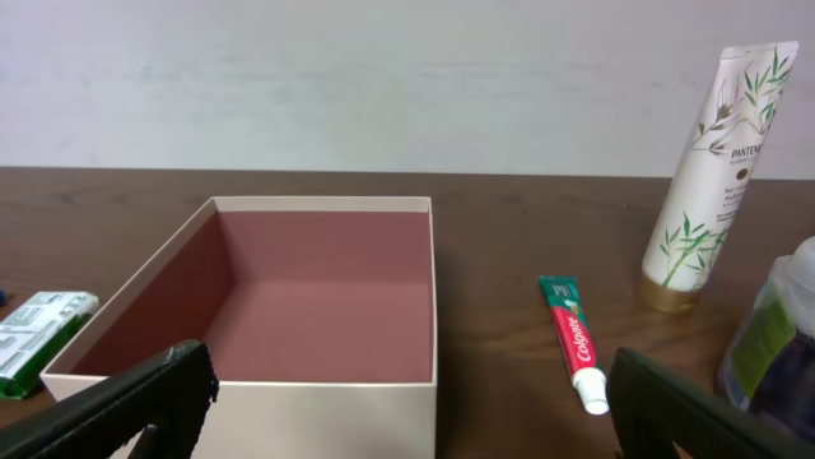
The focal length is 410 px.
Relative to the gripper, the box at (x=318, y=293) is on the left.
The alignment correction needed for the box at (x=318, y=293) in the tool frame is 3.2in to the left and 5.6in down.
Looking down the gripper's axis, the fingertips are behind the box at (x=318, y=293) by 9.9in.
